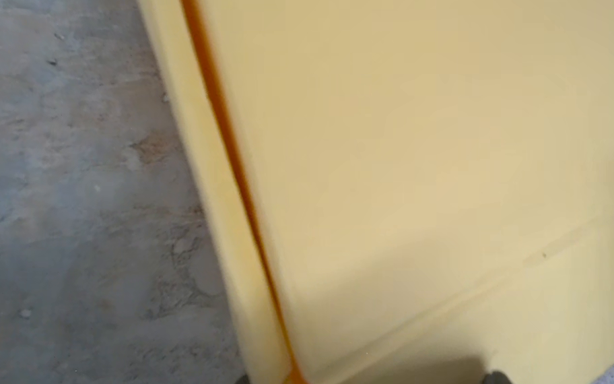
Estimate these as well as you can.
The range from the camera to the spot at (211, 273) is 4.8in.
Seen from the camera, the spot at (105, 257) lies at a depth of 4.5in.
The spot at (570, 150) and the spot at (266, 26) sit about 3.1in from each other.
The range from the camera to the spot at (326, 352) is 3.3in.
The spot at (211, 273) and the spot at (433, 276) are 2.3in apart.
